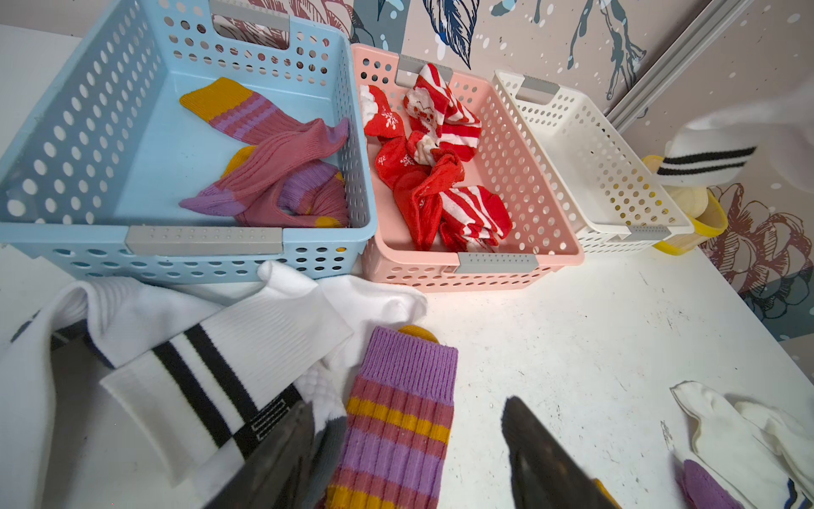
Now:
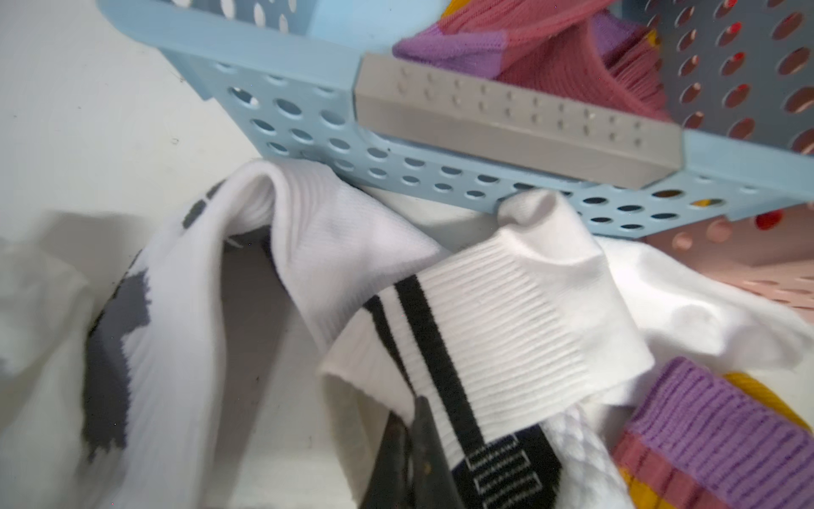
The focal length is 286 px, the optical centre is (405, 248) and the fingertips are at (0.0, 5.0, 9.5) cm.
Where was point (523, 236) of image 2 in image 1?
[271, 287]
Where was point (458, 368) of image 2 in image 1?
[235, 370]
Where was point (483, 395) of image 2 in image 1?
[253, 381]
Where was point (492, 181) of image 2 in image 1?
[242, 263]
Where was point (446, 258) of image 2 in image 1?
[222, 310]
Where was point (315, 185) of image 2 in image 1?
[118, 288]
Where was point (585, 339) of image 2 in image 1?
[309, 331]
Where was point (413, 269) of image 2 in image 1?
[200, 320]
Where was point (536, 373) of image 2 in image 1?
[283, 357]
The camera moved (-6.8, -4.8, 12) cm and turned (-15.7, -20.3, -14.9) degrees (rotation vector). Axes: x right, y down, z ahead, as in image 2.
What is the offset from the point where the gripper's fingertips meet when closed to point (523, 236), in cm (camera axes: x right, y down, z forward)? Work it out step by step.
Match in image 1: (271, 287)
Lens distortion: small
With the camera's turn undone = (271, 287) rotated by (15.7, 20.3, 14.9) degrees = (384, 188)
Disparity in x = 384 - 523 = -139 px
Pixels from centre = 384 - 405 = -21 px
Depth = (focal length * move right - pixels from centre * move ahead) / disparity = (286 * (-6.8) - (-21) * 12) / (-139) = (-1944.8 - (-252)) / (-139) = -1692.8 / (-139) = 12.2 cm
Right of the camera = (x - centre x) * depth / focal length = (523 - 405) * 12.2 / 286 = 5.0 cm
Down from the camera = (y - centre y) * depth / focal length = (236 - 248) * 12.2 / 286 = -0.5 cm
From the fingertips = (right, down, depth) - fingertips = (5.0, -0.5, 12.2) - (0.0, 5.0, 9.5) = (5.0, -5.5, 2.7) cm
Between the fingers? no
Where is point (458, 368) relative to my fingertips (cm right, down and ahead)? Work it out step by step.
Match in image 1: (235, 370)
Lens distortion: small
With the camera's turn undone = (235, 370) rotated by (15.7, 20.3, 14.9) degrees = (346, 249)
Disparity in y = 249 - 368 = -119 px
Pixels from centre = 249 - 248 = 1 px
Depth = (focal length * move down - pixels from centre * move ahead) / disparity = (286 * (-4.8) - 1 * 12) / (-119) = (-1372.8 - 12) / (-119) = -1384.8 / (-119) = 11.6 cm
Right of the camera: about 2.2 cm
Down from the camera: about 4.6 cm
From the fingertips = (right, down, depth) - fingertips = (2.2, 4.6, 11.6) - (0.0, 5.0, 9.5) = (2.2, -0.4, 2.1) cm
Between the fingers? no
